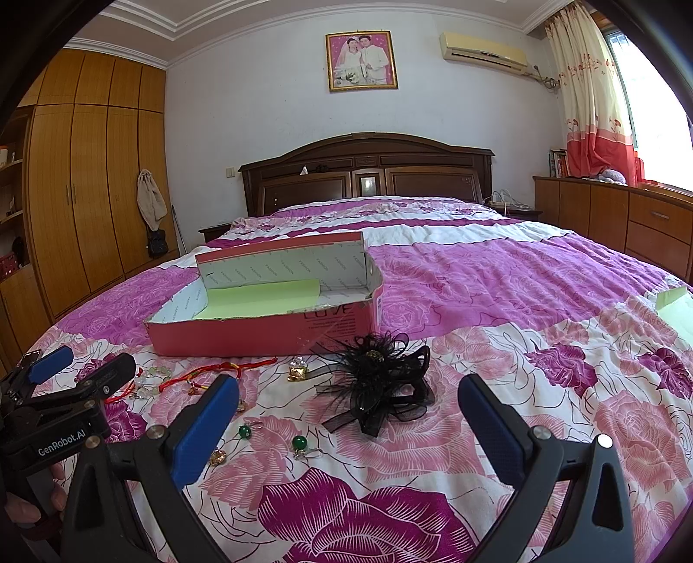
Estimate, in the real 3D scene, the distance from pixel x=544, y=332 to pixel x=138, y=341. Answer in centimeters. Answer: Roughly 52.7 centimeters
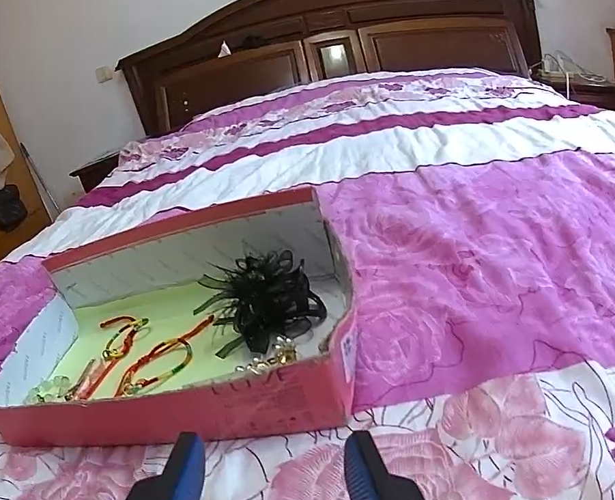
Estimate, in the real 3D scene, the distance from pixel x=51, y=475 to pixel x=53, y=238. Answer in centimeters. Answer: Roughly 64.2 centimeters
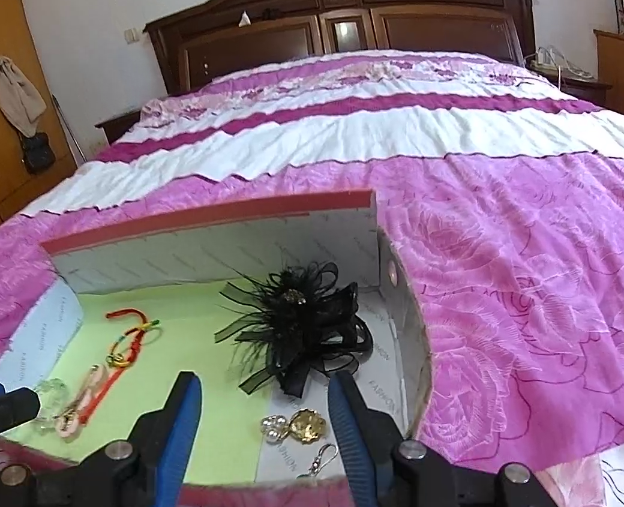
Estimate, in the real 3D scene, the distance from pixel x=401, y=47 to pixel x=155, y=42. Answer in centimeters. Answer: Roughly 127.9 centimeters
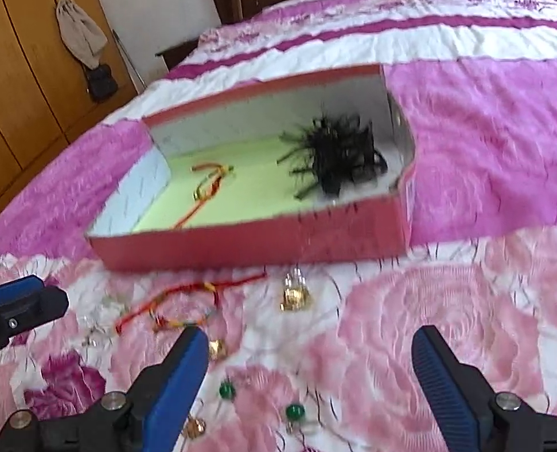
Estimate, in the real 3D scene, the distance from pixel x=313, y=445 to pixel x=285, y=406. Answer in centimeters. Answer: Roughly 2.7 centimeters
